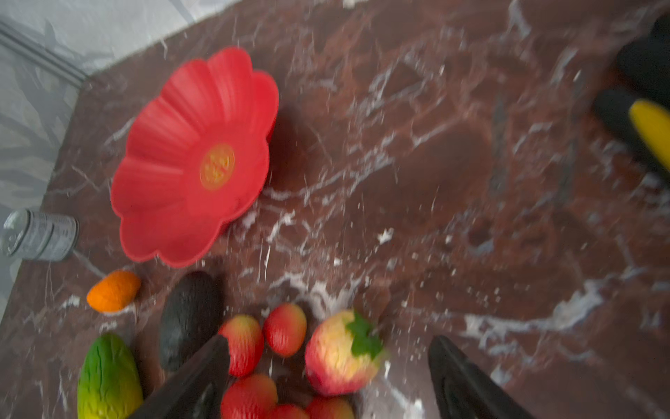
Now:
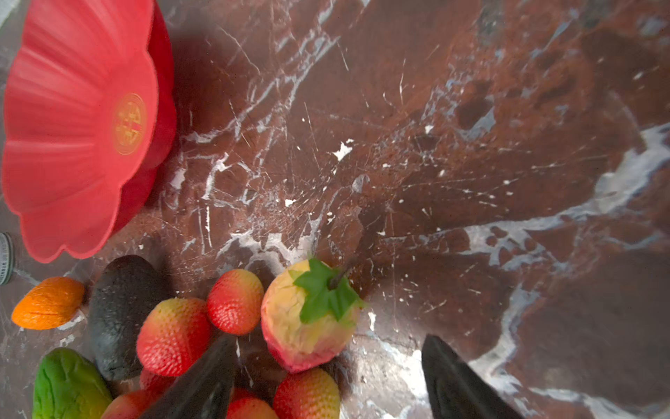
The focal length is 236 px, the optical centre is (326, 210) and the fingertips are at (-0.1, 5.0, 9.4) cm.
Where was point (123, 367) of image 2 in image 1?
[178, 361]
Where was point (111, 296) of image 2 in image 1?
[187, 301]
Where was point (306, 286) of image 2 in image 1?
[353, 331]
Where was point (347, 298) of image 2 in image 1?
[378, 346]
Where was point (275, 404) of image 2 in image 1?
[307, 418]
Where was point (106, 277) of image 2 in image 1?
[185, 285]
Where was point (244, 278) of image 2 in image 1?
[298, 312]
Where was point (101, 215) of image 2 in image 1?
[181, 232]
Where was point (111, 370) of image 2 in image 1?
[170, 361]
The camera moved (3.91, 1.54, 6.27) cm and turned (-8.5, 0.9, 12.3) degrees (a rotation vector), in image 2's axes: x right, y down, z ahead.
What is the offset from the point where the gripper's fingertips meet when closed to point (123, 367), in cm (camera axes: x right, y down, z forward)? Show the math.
In image 1: (178, 361)
Lens distortion: small
With the camera's turn undone = (178, 361) rotated by (8.5, -0.9, -12.3) degrees = (215, 342)
Shift in x = 215 - 123 = 92 px
Pixels from centre = 215 - 326 = -111 px
Depth = (focal length · move right - pixels from centre · move ahead) / shift = (236 · 3.91 - (-111) · 6.27) / 92 = (922.76 - (-695.97)) / 92 = 1618.73 / 92 = 17.6 cm
Right of the camera ≈ -15.2 cm
Down from the camera ≈ 11.0 cm
Offset = (right, down, depth) - fingertips = (-15.2, 11.0, 17.6) - (-0.1, 5.0, 9.4) = (-15.1, 6.0, 8.2) cm
Would closing now pinch that exact spot? no
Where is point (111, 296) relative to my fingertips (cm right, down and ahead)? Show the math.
In image 1: (187, 301)
Lens distortion: small
With the camera's turn undone = (187, 301) rotated by (8.5, -0.9, -12.3) degrees = (207, 290)
Shift in x = 207 - 111 = 96 px
Pixels from centre = 207 - 326 = -119 px
Depth = (focal length · move right - pixels from centre · move ahead) / shift = (236 · 3.91 - (-119) · 6.27) / 96 = (922.76 - (-746.13)) / 96 = 1668.89 / 96 = 17.4 cm
Right of the camera ≈ -15.9 cm
Down from the camera ≈ 5.9 cm
Offset = (right, down, depth) - fingertips = (-15.9, 5.9, 17.4) - (-0.1, 5.0, 9.4) = (-15.8, 0.9, 8.0) cm
Would closing now pinch that exact spot? no
